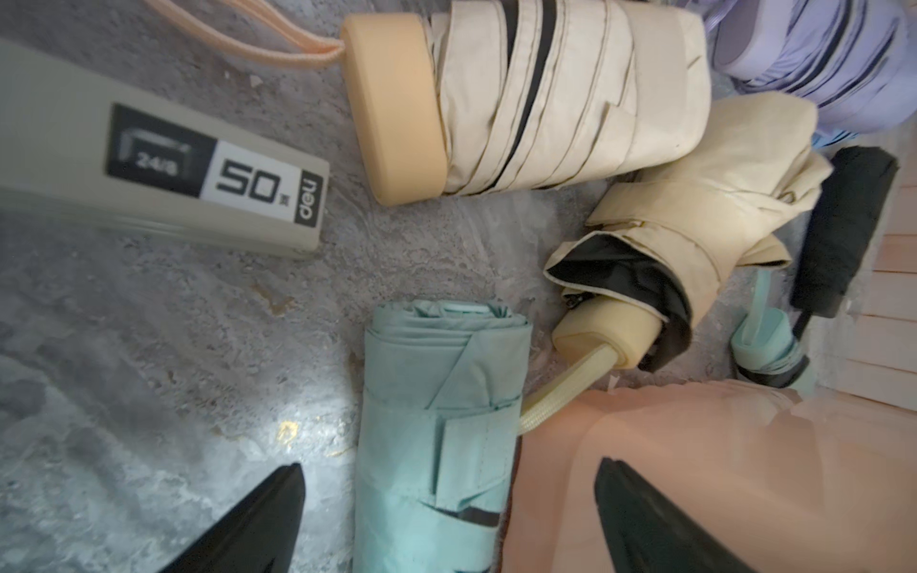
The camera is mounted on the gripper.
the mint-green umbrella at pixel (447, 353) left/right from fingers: 0.1 centimetres to the left
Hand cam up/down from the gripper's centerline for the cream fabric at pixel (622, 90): up
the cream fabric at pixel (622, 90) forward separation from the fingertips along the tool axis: 7.9 centimetres
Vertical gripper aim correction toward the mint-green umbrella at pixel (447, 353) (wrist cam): up
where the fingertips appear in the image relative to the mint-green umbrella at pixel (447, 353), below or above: below
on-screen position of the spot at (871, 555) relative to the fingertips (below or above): below
